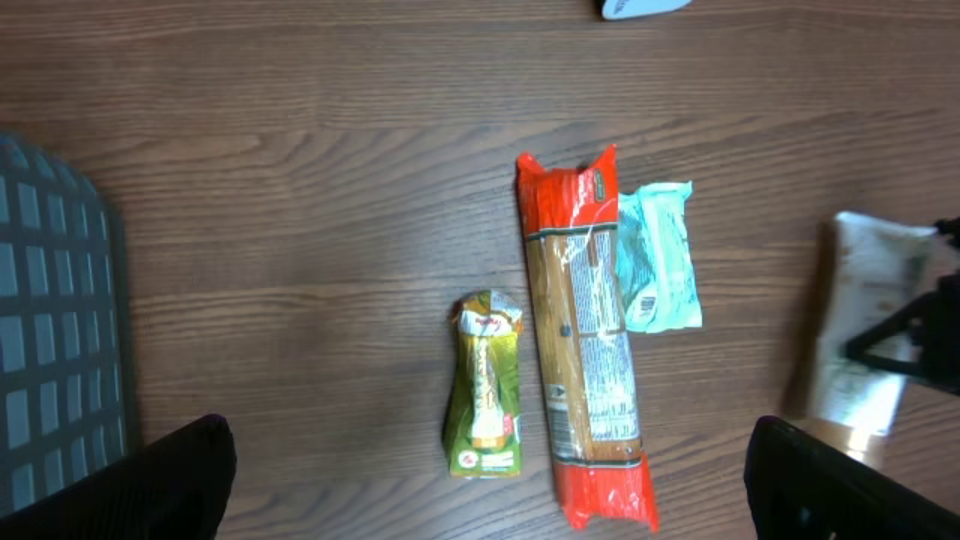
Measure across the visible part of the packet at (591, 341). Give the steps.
Physical size ≈ 6.9 cm
Endpoints: (539, 347), (627, 337)
Size in pixels = √((627 − 539)² + (347 − 337)²) = 89 px
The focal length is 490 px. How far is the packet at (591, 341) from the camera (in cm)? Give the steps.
Distance = focal length × physical size ÷ size in pixels = 490 × 6.9 ÷ 89 = 38.0 cm
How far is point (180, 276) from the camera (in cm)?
37.6
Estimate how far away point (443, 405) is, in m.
0.402
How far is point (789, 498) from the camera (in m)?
0.074
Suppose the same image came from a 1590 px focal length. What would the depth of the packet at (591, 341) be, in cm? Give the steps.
Distance = focal length × physical size ÷ size in pixels = 1590 × 6.9 ÷ 89 = 123.3 cm
